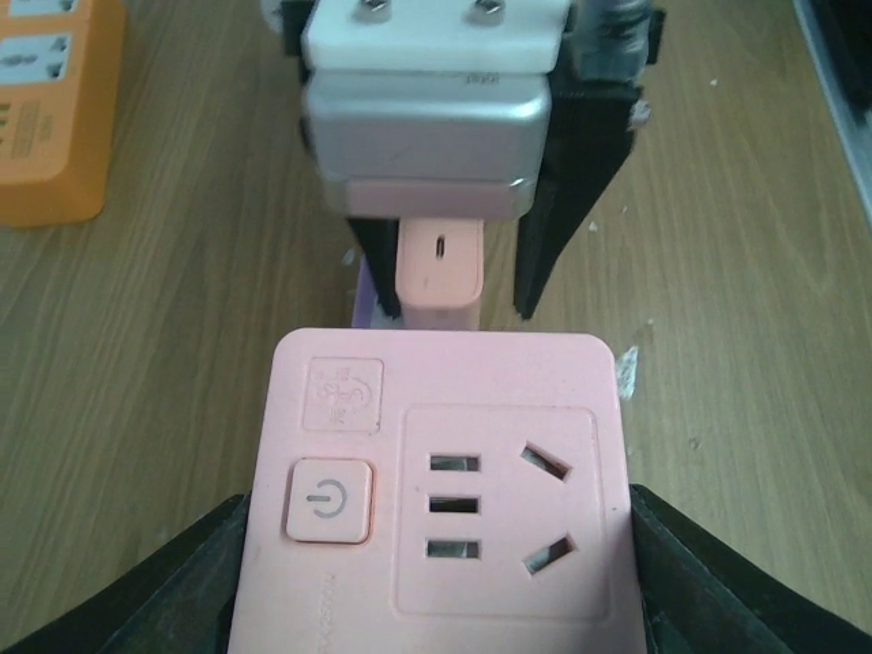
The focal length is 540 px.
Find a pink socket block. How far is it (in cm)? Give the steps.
Location: (440, 496)
Edges: (252, 491), (627, 491)
Span in pixels = 627 - 252 = 375 px
Physical span ≈ 5.7 cm
Depth = focal length * physical span / span in pixels = 540 * 5.7 / 375 = 8.2 cm
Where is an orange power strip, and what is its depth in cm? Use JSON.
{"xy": [59, 44], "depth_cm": 26.6}
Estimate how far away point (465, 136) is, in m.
0.089
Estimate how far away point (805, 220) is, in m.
0.268
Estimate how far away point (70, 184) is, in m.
0.241
